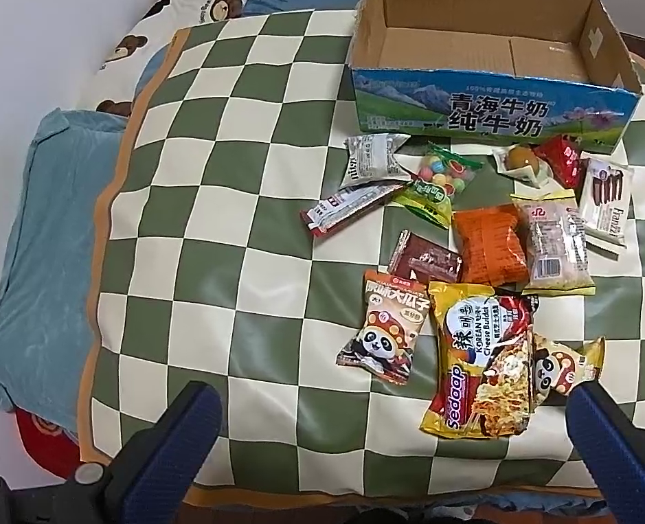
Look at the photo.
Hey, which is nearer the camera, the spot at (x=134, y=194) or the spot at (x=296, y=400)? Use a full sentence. Depth-wise, of the spot at (x=134, y=194) and the spot at (x=296, y=400), the nearer is the spot at (x=296, y=400).
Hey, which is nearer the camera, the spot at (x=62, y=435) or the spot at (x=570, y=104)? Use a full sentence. Depth-wise, of the spot at (x=62, y=435) and the spot at (x=570, y=104), the nearer is the spot at (x=570, y=104).
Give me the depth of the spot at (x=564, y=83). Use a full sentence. In camera coordinates, the spot at (x=564, y=83) has a depth of 13.3 in.
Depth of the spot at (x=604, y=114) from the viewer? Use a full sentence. Along the camera's viewing axis, the spot at (x=604, y=114) is 14.1 in out.
